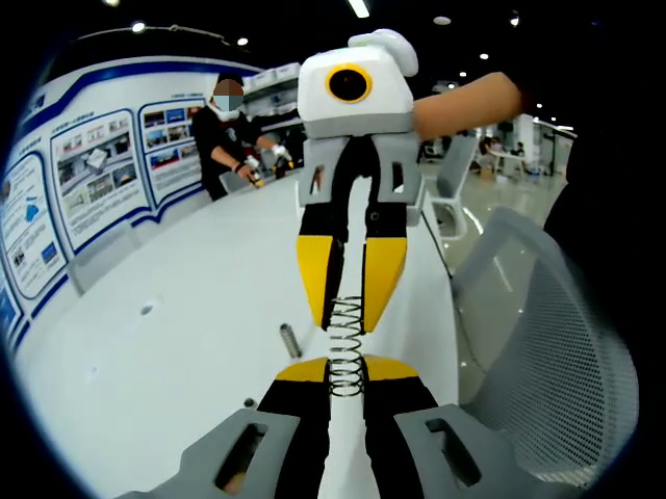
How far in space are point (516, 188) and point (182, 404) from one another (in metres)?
4.957

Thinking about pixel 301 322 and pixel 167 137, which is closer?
pixel 301 322

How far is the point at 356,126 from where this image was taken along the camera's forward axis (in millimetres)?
131

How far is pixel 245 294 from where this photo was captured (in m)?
0.385

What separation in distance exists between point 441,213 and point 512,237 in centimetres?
109.1

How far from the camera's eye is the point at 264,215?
0.776 m

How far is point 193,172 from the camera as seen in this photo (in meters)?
1.956

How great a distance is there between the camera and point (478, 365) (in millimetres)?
220

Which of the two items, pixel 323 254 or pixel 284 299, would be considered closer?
pixel 323 254

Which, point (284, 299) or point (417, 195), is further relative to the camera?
point (284, 299)

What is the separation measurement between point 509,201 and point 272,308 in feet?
11.643

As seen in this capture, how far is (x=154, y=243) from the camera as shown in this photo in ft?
2.344

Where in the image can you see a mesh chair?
[541,344]

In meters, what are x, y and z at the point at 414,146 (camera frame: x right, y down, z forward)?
(0.051, -0.073, 0.129)

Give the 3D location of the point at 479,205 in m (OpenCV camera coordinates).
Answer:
(1.818, -0.646, 2.393)

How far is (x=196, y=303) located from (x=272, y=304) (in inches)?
6.82

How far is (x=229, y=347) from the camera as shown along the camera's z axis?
27.8cm

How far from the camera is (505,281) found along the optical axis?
0.811 ft
